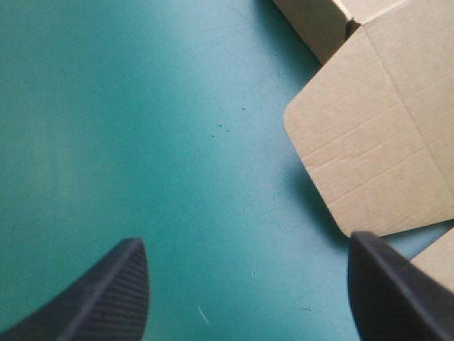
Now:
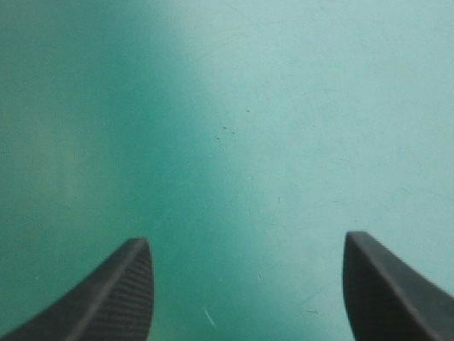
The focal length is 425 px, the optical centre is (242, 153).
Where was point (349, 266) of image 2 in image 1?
on the gripper
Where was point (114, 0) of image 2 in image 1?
out of view
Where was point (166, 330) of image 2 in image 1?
[160, 329]
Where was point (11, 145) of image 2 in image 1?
[6, 142]
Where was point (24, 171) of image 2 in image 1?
[19, 168]
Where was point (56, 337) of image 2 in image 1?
on the gripper
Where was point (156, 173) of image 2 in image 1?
[151, 170]
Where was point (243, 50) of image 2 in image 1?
[240, 48]
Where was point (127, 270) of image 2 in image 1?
on the gripper
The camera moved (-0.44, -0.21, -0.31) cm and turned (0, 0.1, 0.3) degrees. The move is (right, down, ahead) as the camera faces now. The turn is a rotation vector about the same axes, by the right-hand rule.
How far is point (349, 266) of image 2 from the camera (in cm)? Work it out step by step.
Match in image 1: it moves with the camera, so can't triangulate
Depth ≈ 11.1 cm
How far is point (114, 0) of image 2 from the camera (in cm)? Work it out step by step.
Match in image 1: out of view, so can't triangulate
Depth ≈ 49.1 cm
